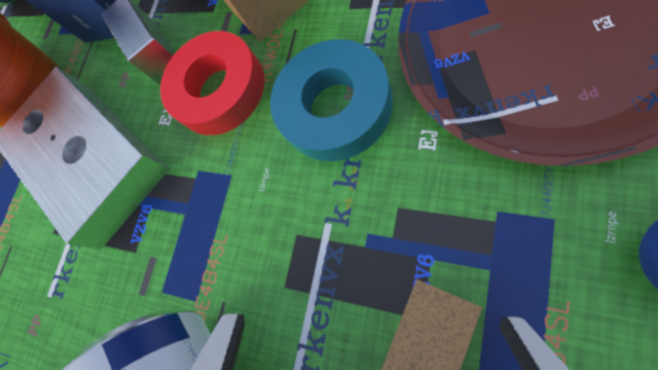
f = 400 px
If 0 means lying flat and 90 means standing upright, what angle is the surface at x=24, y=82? 83°
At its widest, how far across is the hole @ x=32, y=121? 0.019 metres
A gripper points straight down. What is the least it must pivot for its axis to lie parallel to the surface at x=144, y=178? 0°
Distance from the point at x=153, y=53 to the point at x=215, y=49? 0.044 metres
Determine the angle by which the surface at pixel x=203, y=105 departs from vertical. 90°
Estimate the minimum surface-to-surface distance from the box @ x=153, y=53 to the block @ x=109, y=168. 0.039 metres
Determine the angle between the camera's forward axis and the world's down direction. 24°
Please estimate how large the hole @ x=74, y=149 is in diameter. 0.020 metres
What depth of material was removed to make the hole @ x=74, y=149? 0.008 metres
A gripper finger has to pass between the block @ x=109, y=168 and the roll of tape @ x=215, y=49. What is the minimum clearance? 0.029 metres
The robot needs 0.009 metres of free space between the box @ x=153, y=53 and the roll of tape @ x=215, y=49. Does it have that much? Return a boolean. false
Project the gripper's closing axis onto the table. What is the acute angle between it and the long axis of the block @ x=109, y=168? 41°
